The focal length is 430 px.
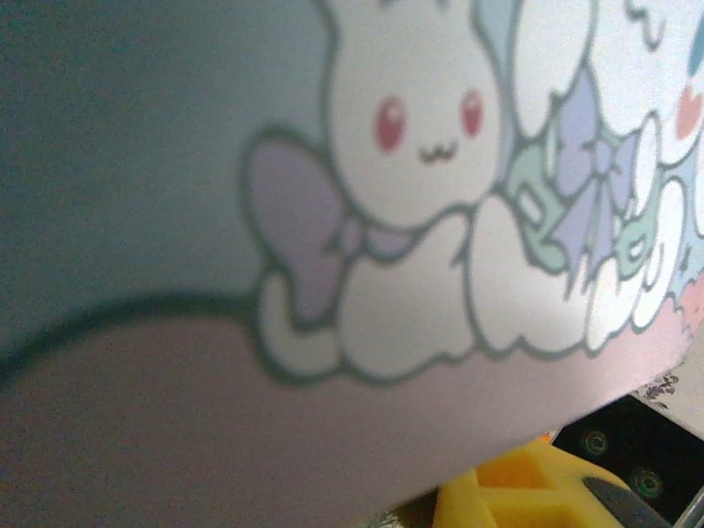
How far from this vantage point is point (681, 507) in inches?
5.18

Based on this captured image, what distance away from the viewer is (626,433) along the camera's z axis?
0.453 ft

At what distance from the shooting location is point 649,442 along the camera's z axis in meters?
0.136

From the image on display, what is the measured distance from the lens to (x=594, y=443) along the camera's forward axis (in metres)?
0.146

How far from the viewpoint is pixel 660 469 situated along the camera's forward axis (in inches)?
5.23
